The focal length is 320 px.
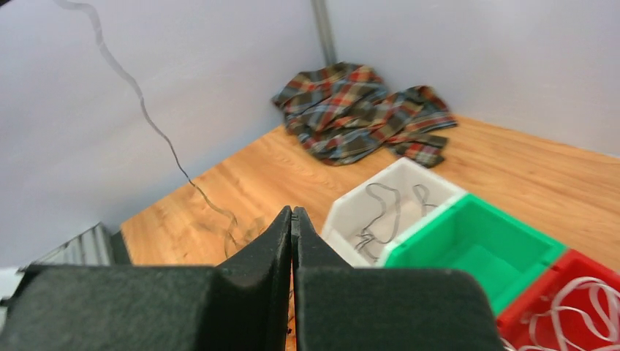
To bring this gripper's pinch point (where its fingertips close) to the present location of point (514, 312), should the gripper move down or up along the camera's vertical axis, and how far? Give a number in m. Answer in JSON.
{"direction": "down", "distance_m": 0.113}

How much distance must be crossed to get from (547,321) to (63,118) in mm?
813

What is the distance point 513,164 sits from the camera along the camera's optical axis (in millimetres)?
537

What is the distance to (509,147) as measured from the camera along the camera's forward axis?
1.875 ft

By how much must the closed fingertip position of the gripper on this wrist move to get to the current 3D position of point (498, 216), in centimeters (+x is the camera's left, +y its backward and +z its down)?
(-23.9, -23.1, 3.2)

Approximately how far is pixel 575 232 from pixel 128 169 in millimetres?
827

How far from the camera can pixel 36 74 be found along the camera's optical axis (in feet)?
1.82

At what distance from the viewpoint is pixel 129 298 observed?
1.24 inches

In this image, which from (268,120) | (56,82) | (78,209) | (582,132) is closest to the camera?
(582,132)

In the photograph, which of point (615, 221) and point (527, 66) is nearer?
point (615, 221)

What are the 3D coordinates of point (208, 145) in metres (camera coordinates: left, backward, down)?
(0.251, -0.803, -0.071)

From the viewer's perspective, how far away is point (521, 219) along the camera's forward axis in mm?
456

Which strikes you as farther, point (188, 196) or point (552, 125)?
point (188, 196)

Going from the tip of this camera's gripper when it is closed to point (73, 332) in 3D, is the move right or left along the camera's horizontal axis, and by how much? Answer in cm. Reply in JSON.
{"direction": "left", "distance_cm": 1.6}

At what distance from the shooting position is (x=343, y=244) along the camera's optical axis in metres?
0.45

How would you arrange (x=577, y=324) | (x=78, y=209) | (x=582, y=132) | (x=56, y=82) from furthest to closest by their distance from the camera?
(x=78, y=209)
(x=56, y=82)
(x=582, y=132)
(x=577, y=324)

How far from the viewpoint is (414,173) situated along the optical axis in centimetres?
48.7

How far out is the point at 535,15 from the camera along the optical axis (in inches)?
18.75

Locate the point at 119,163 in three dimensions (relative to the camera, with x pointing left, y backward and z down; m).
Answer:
(0.418, -0.696, -0.023)

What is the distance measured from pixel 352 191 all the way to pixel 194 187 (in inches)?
16.52

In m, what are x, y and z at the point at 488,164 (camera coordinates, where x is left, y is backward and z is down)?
(-0.321, -0.551, -0.016)

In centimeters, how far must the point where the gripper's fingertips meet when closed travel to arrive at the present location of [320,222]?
40.5

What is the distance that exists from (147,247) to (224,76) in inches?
16.62

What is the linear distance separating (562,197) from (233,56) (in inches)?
27.69

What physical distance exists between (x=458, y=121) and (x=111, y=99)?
0.72 m

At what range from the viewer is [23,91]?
55.3cm

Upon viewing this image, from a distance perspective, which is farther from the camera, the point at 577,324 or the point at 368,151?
the point at 368,151
